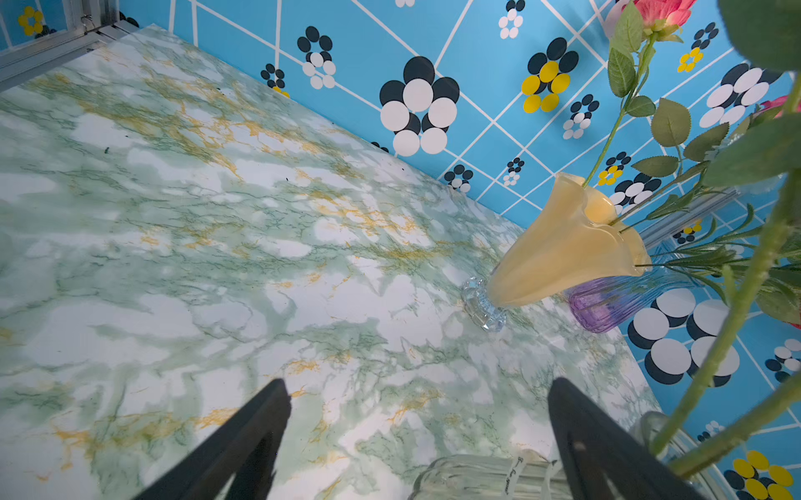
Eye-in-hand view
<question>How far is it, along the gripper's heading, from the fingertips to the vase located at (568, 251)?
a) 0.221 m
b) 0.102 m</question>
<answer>a</answer>
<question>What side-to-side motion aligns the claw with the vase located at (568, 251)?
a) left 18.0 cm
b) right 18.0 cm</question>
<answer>b</answer>
